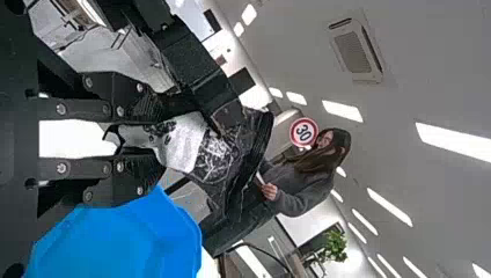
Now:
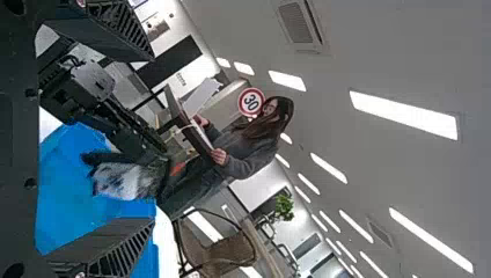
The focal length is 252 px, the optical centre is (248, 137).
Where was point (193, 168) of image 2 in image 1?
[241, 201]
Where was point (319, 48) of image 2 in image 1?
[378, 78]
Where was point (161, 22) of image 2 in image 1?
[219, 56]
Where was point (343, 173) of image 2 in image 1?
[407, 214]
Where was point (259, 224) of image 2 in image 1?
[308, 261]
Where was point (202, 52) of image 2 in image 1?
[255, 83]
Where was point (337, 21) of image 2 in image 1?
[400, 49]
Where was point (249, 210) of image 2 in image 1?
[297, 244]
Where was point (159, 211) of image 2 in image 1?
[205, 253]
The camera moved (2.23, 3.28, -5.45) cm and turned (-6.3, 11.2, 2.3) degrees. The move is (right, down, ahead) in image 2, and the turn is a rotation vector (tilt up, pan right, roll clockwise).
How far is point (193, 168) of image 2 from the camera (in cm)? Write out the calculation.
Same point in image 1: (241, 201)
Lens distortion: small
With the camera's turn undone = (241, 201) rotated by (6.3, -11.2, -2.3) degrees = (194, 174)
Shift in y = 174 − 168 = 6 px, too small to triangulate
Depth ≈ 151.8 cm
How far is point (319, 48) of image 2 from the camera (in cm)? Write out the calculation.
Same point in image 1: (378, 78)
Lens distortion: small
With the camera's turn undone = (378, 78) rotated by (6.3, -11.2, -2.3) degrees = (321, 49)
Shift in x = 321 − 319 = 2 px, too small to triangulate
Depth ≈ 322.2 cm
